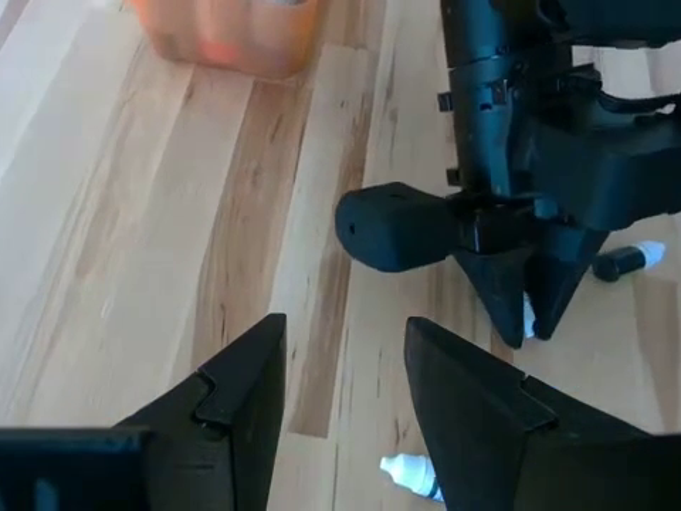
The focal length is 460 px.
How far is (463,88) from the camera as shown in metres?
0.222

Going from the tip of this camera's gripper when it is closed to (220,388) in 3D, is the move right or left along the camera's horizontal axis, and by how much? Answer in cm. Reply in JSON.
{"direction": "left", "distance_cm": 2.1}

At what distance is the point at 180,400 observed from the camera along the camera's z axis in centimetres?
6.3

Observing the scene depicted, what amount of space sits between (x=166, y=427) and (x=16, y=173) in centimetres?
29.3

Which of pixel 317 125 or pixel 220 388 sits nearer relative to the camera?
pixel 220 388

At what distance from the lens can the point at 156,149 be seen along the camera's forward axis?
0.296 meters

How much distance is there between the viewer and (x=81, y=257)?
26.0cm

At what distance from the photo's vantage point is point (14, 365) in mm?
232

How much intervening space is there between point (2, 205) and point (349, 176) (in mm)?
217

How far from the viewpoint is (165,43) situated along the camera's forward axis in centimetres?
31.2

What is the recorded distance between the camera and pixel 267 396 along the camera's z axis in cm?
7.6

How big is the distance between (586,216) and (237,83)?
246 mm

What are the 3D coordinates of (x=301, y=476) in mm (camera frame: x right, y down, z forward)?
(-20, 113, 233)

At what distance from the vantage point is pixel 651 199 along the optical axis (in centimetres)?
18.2

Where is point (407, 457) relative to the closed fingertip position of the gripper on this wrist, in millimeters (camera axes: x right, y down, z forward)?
(31, 84, 127)

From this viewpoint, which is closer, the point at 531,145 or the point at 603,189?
the point at 603,189

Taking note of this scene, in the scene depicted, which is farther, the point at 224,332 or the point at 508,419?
the point at 224,332

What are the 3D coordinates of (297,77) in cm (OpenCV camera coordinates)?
(-3.2, -13.1, 33.7)

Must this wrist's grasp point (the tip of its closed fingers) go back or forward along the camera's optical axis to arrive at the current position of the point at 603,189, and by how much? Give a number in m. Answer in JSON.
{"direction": "forward", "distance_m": 0.071}

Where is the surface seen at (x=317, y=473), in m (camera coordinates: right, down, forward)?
(-0.012, 0.112, 0.235)

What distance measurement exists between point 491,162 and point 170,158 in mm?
197

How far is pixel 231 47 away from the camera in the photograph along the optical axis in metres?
0.309

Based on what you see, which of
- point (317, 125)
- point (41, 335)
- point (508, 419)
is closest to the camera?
point (508, 419)

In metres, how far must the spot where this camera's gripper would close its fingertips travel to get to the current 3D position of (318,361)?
0.154

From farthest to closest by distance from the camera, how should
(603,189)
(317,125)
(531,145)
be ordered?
1. (317,125)
2. (531,145)
3. (603,189)

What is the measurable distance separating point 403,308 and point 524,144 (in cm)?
11.4

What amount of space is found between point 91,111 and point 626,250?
1.186ft
